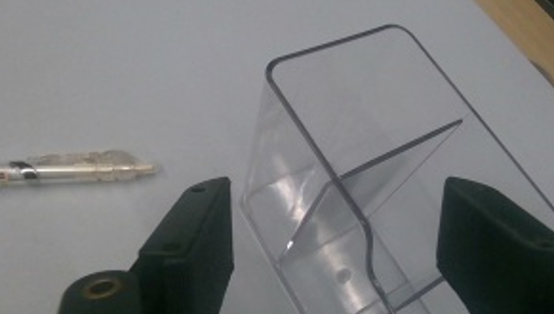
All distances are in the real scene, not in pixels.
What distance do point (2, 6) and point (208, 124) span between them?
14.0 cm

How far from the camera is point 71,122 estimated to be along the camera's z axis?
0.222m

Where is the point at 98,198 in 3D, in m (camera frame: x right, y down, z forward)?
(-0.087, 0.021, 0.205)

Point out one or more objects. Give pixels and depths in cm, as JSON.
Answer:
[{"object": "pen", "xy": [21, 176], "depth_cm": 19.6}, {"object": "holder", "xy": [364, 238], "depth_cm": 11.6}]

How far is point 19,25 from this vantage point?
0.246m

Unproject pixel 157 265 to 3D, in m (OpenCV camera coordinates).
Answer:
(-0.020, 0.018, 0.070)

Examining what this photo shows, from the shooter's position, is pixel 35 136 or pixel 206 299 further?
pixel 35 136

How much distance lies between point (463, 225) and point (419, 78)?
0.272ft

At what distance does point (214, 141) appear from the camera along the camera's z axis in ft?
0.763

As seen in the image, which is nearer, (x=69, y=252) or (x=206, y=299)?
(x=206, y=299)

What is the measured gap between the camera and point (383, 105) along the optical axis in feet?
0.568

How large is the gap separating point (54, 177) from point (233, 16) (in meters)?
0.152

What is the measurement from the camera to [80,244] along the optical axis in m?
0.192

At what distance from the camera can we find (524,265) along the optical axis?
0.069m

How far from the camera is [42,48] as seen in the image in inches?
9.49

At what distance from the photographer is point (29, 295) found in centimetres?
17.8

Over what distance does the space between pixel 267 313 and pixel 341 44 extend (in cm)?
12.5

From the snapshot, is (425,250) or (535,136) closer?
(425,250)
